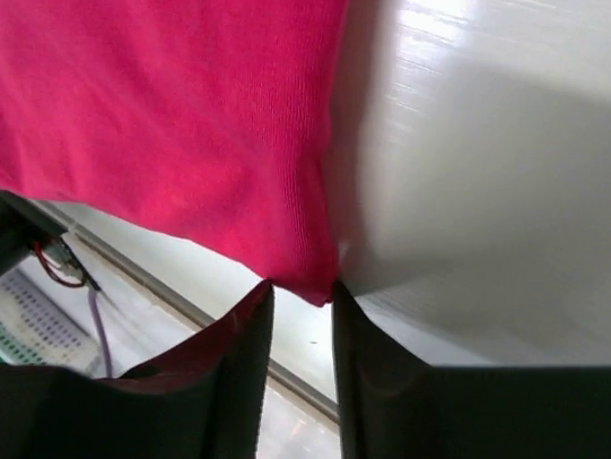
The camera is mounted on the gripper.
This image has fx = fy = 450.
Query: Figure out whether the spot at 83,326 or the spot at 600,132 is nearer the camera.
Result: spot at 600,132
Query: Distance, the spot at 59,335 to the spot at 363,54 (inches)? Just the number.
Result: 33.2
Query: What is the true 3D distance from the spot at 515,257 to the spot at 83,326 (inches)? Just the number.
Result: 31.3
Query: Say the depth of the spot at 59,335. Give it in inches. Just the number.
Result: 30.4
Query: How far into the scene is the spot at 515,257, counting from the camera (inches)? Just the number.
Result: 3.6
